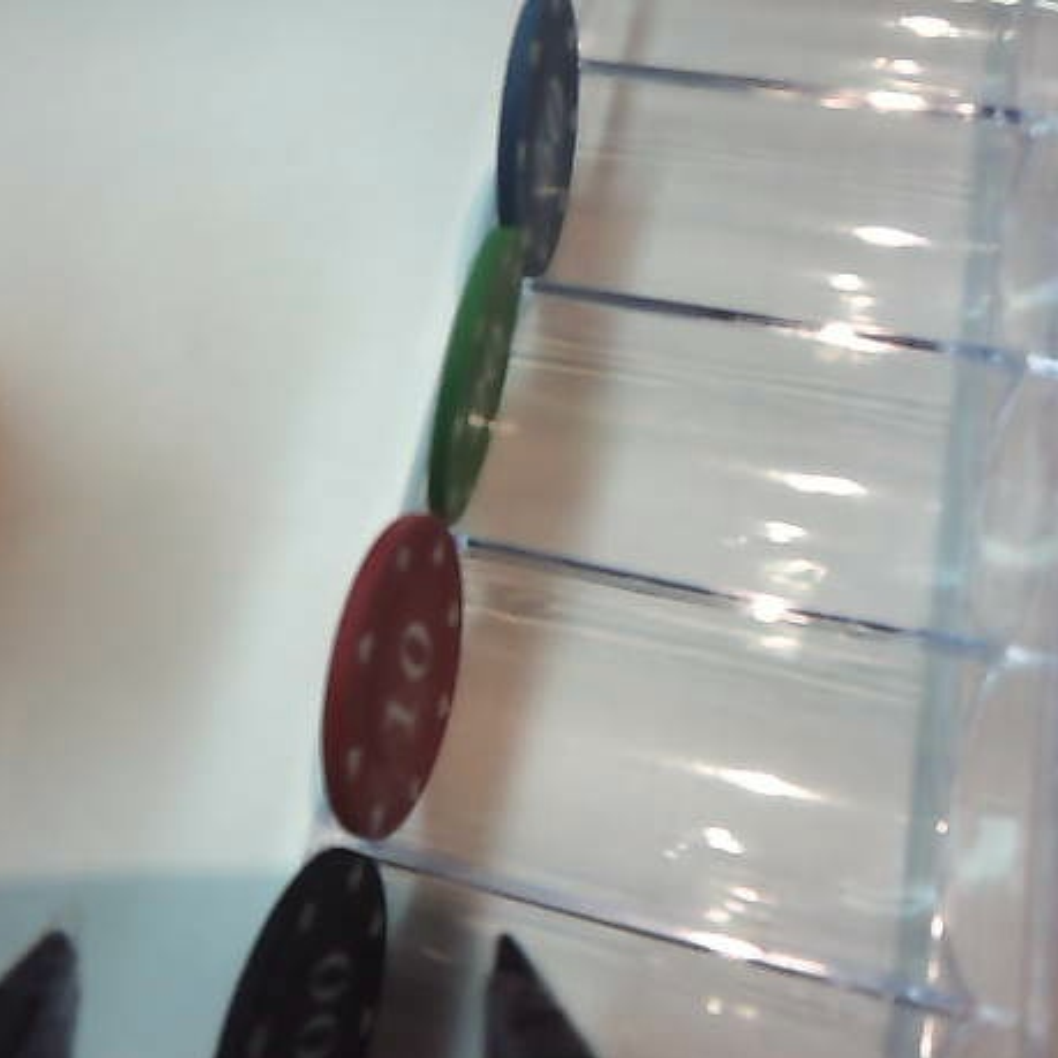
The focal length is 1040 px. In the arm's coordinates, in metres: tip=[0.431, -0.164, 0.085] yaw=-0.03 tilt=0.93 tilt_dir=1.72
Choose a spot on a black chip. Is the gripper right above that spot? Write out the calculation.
Black chip: at (303, 987)
Going straight down, the gripper lands at: (288, 976)
Error right in the image: about -0.001 m
Error up in the image: about -0.001 m
Image right, in the arm's axes = (cos(yaw), sin(yaw)) = (cos(-0.03), sin(-0.03)) = (1.000, -0.030)
Image up, in the arm's axes = (-sin(yaw), cos(yaw)) = (0.030, 1.000)
Move = error right * image right + error up * image up = -0.001 * (1.000, -0.030) + (-0.001) * (0.030, 1.000) = (-0.001, -0.001) m
New position = tip + move = (0.431, -0.164) + (-0.001, -0.001) = (0.430, -0.165) m
Distance to move = sqrt((-0.001)^2 + (-0.001)^2) = 0.001 m
Lined up (within 0.02 m)? 0.001 < 0.02, so yes
